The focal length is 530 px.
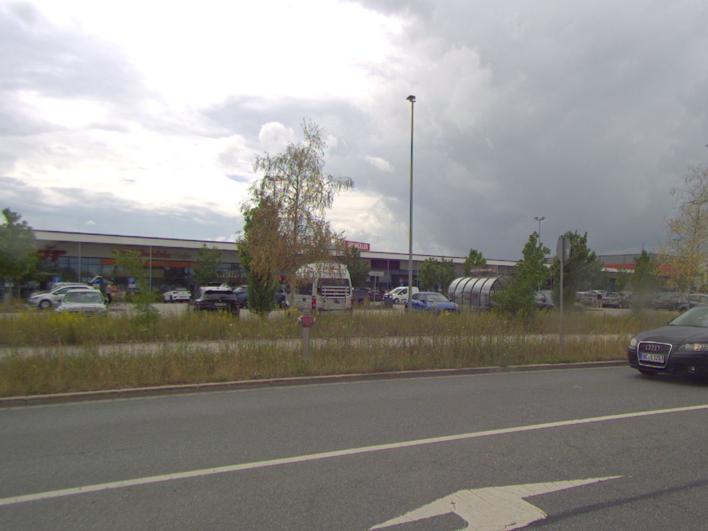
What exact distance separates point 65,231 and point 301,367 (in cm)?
5104

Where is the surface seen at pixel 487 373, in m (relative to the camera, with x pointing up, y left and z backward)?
(-1.89, -2.43, -9.34)

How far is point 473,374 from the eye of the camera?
29.6 ft

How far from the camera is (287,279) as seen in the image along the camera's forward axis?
15897 mm

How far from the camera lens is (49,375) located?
771 cm

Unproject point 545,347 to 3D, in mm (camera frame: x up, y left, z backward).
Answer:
(-1851, -4499, -11991)

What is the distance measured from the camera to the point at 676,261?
23181 millimetres

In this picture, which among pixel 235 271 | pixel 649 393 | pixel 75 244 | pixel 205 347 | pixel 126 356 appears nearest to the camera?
pixel 649 393

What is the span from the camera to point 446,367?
31.2ft

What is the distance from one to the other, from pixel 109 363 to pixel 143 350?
93cm

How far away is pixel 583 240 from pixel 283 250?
18244 mm

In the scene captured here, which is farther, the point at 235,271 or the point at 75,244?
the point at 235,271

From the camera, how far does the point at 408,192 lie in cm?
2524

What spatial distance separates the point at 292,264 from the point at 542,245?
1282 inches

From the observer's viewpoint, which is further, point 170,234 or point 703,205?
point 170,234

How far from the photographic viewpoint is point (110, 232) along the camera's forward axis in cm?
5444

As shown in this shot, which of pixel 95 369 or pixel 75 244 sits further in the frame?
pixel 75 244

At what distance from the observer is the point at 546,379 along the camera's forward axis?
8.47 m

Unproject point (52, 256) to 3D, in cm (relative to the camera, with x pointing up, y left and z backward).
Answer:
(81, 3028, -5567)

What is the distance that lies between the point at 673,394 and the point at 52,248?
59.7 meters

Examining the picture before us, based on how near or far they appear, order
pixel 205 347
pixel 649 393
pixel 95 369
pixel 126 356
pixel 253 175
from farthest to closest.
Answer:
pixel 253 175 > pixel 205 347 > pixel 126 356 > pixel 95 369 > pixel 649 393

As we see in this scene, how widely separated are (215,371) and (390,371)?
2.90m

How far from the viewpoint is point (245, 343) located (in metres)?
10.7
